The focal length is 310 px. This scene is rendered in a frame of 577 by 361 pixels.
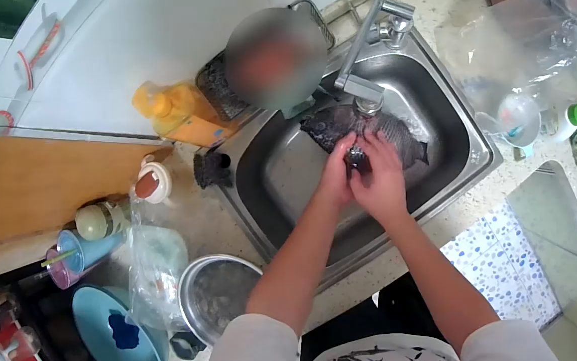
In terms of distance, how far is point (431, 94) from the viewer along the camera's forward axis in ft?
2.38

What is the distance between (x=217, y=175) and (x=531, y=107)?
67.0 cm

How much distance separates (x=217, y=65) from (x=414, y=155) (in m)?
0.41

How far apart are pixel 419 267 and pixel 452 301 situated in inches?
3.12

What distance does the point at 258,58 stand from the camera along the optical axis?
535mm

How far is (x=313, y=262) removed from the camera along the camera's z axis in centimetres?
46.5

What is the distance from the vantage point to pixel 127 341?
72.9 cm

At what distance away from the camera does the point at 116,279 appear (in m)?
0.77

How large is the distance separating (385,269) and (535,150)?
0.45m

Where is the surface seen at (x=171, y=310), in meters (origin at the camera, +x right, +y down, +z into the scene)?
(-0.302, 0.317, 0.683)

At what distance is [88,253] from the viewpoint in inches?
24.12

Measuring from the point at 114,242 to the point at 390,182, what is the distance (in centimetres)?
69.3

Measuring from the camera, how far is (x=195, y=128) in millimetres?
526

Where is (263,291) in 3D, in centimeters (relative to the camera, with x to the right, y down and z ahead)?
(-4.1, 15.8, 42.9)

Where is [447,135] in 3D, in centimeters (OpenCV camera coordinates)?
(43.3, -12.3, 76.9)

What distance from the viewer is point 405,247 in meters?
0.46

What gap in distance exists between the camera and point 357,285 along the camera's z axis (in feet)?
2.08
